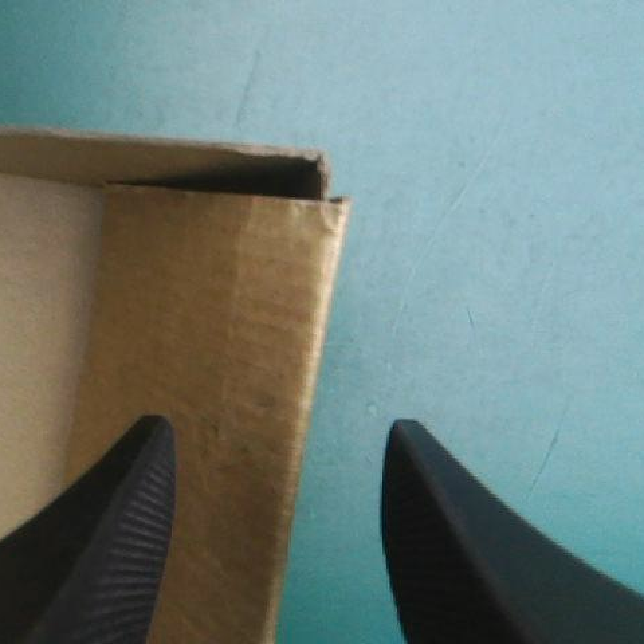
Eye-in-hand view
How far apart are the fingertips and the box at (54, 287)? In cm, please. The box is 11.9cm away.
